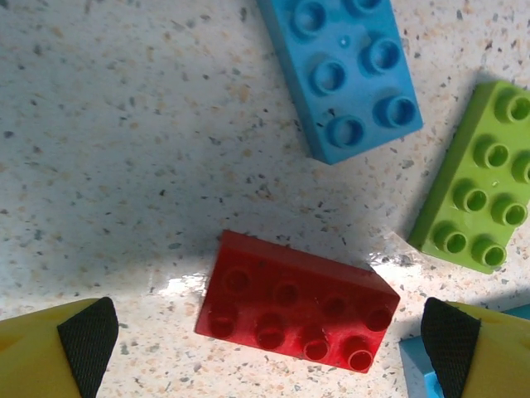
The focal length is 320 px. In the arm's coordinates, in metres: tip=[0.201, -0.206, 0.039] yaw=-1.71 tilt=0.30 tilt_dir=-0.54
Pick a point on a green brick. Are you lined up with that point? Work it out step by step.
Green brick: pixel (484, 177)
Going straight down, the gripper lands at: (265, 298)
Error right in the image ≈ 0.079 m
Error up in the image ≈ 0.036 m
Image right, in the arm's axes = (cos(yaw), sin(yaw)) = (cos(-1.71), sin(-1.71)) = (-0.139, -0.990)
Image up, in the arm's axes = (-sin(yaw), cos(yaw)) = (0.990, -0.139)
Move = error right * image right + error up * image up = 0.079 * (-0.139, -0.990) + 0.036 * (0.990, -0.139) = (0.025, -0.083) m
Target = tip + move = (0.201, -0.206) + (0.025, -0.083) = (0.226, -0.289) m
Length of the move = sqrt(0.025^2 + (-0.083)^2) = 0.087 m
Lined up (within 0.02 m)? 0.087 >= 0.02, so no
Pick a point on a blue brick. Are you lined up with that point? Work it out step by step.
Blue brick: pixel (348, 70)
Going straight down, the gripper lands at: (265, 298)
Error right in the image ≈ 0.024 m
Error up in the image ≈ 0.069 m
Image right, in the arm's axes = (cos(yaw), sin(yaw)) = (cos(-1.71), sin(-1.71)) = (-0.139, -0.990)
Image up, in the arm's axes = (-sin(yaw), cos(yaw)) = (0.990, -0.139)
Move = error right * image right + error up * image up = 0.024 * (-0.139, -0.990) + 0.069 * (0.990, -0.139) = (0.065, -0.033) m
Target = tip + move = (0.201, -0.206) + (0.065, -0.033) = (0.266, -0.239) m
Length of the move = sqrt(0.065^2 + (-0.033)^2) = 0.073 m
Lined up (within 0.02 m)? 0.073 >= 0.02, so no
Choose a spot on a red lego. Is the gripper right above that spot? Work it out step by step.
Red lego: pixel (294, 303)
Going straight down, the gripper lands at: (265, 298)
Error right in the image ≈ 0.009 m
Error up in the image ≈ -0.002 m
Image right, in the arm's axes = (cos(yaw), sin(yaw)) = (cos(-1.71), sin(-1.71)) = (-0.139, -0.990)
Image up, in the arm's axes = (-sin(yaw), cos(yaw)) = (0.990, -0.139)
Move = error right * image right + error up * image up = 0.009 * (-0.139, -0.990) + (-0.002) * (0.990, -0.139) = (-0.003, -0.009) m
Target = tip + move = (0.201, -0.206) + (-0.003, -0.009) = (0.198, -0.215) m
Length of the move = sqrt((-0.003)^2 + (-0.009)^2) = 0.009 m
Lined up (within 0.02 m)? 0.009 < 0.02, so yes
